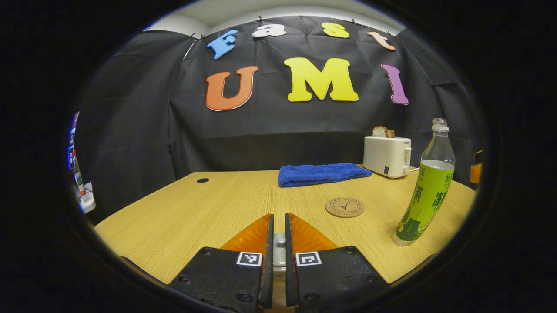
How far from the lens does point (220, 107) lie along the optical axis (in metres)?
0.608

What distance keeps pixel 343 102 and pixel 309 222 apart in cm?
57.2

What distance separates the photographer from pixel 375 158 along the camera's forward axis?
0.431 meters

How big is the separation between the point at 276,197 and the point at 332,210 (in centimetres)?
15.1

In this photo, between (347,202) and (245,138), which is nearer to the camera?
(347,202)

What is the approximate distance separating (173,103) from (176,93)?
7.7 cm

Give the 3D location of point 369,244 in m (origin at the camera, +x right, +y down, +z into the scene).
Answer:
(0.136, 0.143, 0.136)

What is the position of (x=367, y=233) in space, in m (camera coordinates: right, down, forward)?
(0.147, 0.138, 0.162)

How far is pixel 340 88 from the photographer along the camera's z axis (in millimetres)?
519

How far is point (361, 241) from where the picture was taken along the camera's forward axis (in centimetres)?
14.9

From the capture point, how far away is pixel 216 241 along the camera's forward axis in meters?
0.172

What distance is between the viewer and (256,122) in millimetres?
591

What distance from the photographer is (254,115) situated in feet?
1.937

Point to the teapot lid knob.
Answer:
(280, 239)

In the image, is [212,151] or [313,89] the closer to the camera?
[313,89]

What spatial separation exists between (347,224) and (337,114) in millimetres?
512

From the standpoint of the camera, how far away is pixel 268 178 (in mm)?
517

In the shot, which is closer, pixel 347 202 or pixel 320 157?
pixel 347 202
